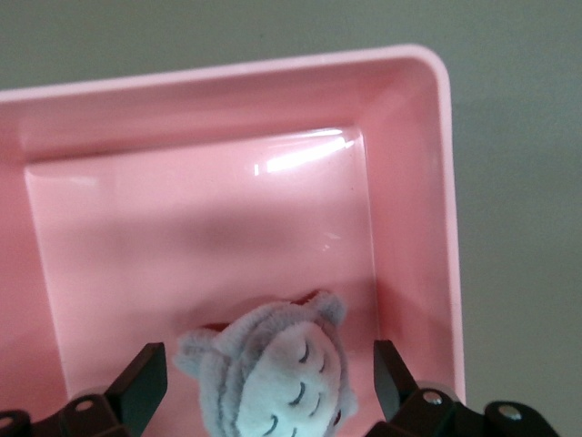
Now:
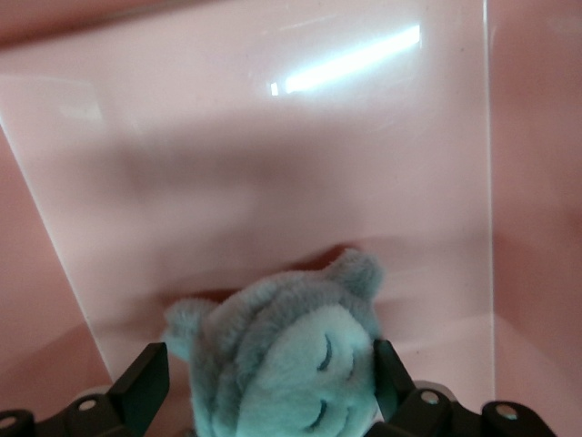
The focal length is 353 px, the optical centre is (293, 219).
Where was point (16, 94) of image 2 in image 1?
[51, 189]
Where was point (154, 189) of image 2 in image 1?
[138, 263]
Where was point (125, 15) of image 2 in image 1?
[137, 148]
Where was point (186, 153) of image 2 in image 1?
[165, 239]
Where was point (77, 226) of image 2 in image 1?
[74, 286]
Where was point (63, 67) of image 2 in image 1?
[88, 175]
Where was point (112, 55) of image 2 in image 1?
[123, 171]
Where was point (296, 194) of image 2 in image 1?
[242, 275]
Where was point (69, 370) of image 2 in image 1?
[42, 406]
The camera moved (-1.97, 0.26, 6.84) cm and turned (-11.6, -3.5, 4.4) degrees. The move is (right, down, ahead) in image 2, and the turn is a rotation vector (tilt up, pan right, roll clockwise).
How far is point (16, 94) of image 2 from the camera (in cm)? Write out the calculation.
In image 1: (51, 189)
Lens distortion: small
Corrected for the turn = (51, 189) rotated by (11.6, 3.5, -4.4) degrees = (70, 136)
Parallax in x = 70 - 16 = 54 px
Pixels from centre = 70 - 293 = -223 px
Depth = (focal length * move right - pixels from centre * move ahead) / parallax = (353 * (-1.97) - (-223) * 6.84) / 54 = (-695.41 - (-1525.32)) / 54 = 829.91 / 54 = 15.4 cm
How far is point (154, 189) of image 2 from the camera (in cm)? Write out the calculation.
In image 1: (138, 263)
Lens distortion: small
Corrected for the turn = (138, 263) rotated by (11.6, 3.5, -4.4) degrees = (165, 202)
Parallax in y = 202 - 189 = 13 px
Pixels from centre = 202 - 219 = -17 px
Depth = (focal length * move down - pixels from centre * move ahead) / parallax = (353 * 0.26 - (-17) * 6.84) / 13 = (91.78 - (-116.28)) / 13 = 208.06 / 13 = 16.0 cm
